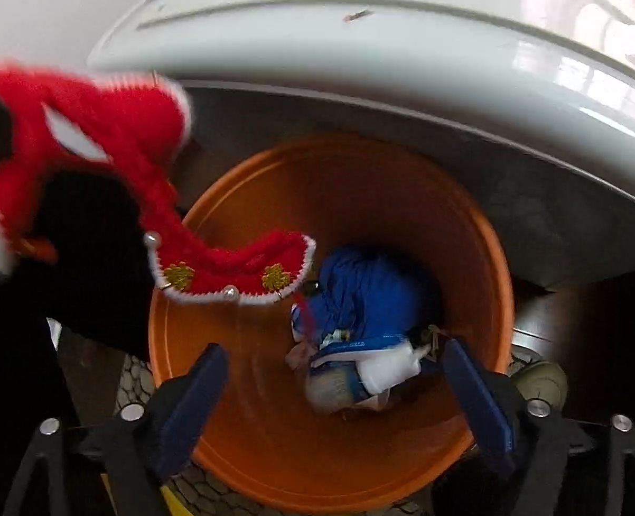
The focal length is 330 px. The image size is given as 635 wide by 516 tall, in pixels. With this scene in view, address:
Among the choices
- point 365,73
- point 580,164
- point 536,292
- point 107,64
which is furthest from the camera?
point 536,292

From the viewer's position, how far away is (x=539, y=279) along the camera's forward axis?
0.345m

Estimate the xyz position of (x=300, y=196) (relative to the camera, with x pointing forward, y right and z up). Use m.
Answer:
(0.263, -0.014, 0.050)

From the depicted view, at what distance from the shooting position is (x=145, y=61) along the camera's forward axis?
0.607ft

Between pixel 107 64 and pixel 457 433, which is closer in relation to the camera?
pixel 457 433

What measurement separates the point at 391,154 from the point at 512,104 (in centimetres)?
9.5

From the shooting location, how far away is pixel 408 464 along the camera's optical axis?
153 millimetres

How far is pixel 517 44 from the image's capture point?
0.105 m

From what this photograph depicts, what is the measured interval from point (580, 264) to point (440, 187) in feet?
0.629

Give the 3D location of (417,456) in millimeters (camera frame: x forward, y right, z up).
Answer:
(158, 57, -116)

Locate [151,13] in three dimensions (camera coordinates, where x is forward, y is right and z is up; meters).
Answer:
(0.234, -0.178, 0.254)

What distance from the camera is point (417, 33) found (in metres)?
0.121

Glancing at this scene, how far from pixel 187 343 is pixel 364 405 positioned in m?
0.179

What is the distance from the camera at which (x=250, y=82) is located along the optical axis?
0.153m

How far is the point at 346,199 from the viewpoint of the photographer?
268mm

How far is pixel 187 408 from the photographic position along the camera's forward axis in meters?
0.081

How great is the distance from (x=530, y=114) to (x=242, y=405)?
0.946 ft

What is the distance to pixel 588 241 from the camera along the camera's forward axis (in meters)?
0.185

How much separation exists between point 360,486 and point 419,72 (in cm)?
21.4

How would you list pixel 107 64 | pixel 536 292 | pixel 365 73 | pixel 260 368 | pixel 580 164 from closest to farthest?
1. pixel 580 164
2. pixel 365 73
3. pixel 107 64
4. pixel 260 368
5. pixel 536 292

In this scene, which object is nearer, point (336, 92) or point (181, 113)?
point (181, 113)

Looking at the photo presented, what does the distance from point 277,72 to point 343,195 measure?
13.4cm

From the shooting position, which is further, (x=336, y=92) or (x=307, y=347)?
(x=307, y=347)
